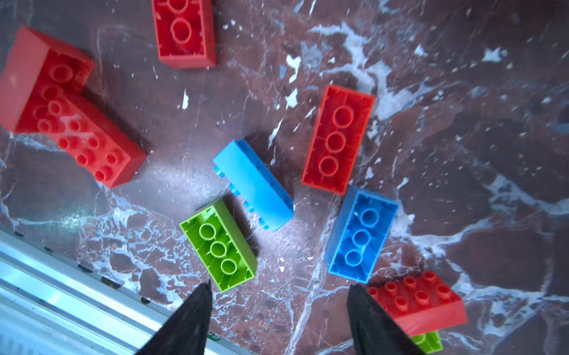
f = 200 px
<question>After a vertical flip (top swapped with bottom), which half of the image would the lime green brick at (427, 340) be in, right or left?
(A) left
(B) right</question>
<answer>(B)</answer>
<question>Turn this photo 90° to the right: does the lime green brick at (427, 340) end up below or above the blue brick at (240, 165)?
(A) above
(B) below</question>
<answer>(B)</answer>
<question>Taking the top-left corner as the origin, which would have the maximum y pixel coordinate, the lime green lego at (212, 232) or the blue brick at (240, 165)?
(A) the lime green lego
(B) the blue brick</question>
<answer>(A)</answer>
